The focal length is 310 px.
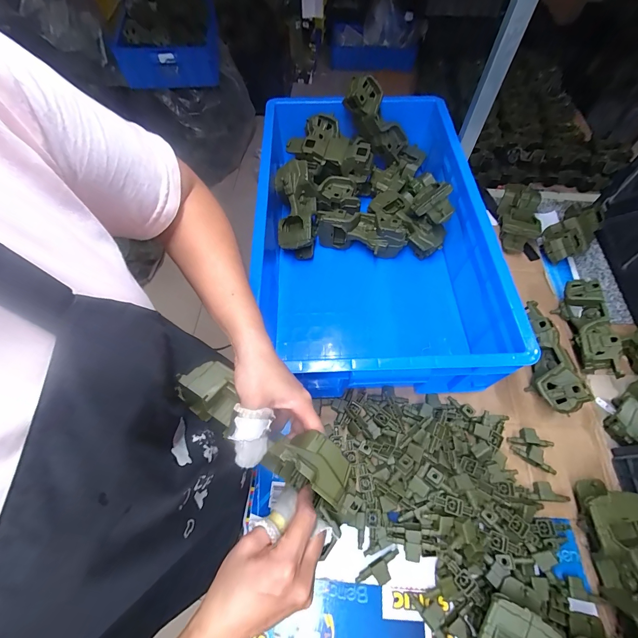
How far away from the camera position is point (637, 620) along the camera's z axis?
0.336 meters

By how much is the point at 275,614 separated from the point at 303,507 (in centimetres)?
6.9

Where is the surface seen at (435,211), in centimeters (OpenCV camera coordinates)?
(22.6, -20.7, 60.1)

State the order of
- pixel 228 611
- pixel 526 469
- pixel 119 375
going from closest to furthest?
pixel 119 375
pixel 228 611
pixel 526 469

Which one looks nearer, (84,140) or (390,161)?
(84,140)

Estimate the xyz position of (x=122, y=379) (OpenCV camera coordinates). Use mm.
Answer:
(-120, 37, 195)

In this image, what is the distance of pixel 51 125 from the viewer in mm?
202

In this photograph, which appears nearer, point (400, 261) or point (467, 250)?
point (467, 250)

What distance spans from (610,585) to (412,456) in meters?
0.289

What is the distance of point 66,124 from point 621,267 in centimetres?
90.3

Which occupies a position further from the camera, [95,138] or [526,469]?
[526,469]

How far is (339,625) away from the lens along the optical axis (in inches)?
15.43

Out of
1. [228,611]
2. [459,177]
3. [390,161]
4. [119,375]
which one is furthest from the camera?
[390,161]

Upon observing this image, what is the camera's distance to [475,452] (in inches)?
17.48

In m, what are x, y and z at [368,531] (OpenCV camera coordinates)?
(0.070, 0.299, 0.427)

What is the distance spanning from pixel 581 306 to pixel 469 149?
0.372m

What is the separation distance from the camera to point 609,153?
54.90 inches

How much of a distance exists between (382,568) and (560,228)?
709mm

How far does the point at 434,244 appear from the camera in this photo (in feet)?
2.049

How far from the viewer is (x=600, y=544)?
1.248ft

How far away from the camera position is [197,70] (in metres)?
1.446

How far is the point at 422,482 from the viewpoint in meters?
0.431

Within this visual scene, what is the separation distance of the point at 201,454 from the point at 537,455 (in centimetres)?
48.6
